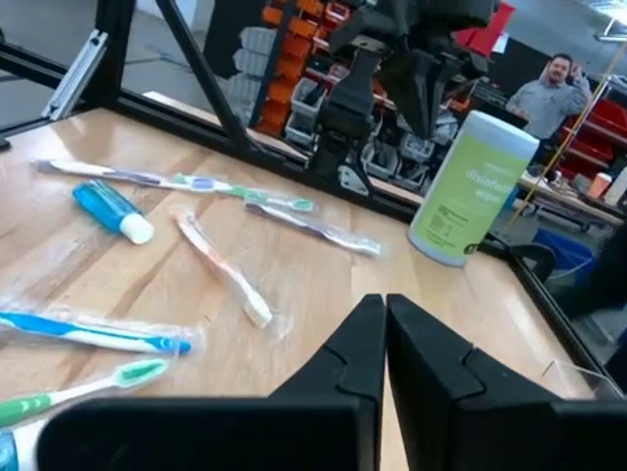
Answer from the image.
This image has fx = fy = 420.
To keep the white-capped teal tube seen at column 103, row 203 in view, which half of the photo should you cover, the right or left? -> right
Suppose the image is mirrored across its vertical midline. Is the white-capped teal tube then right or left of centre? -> right
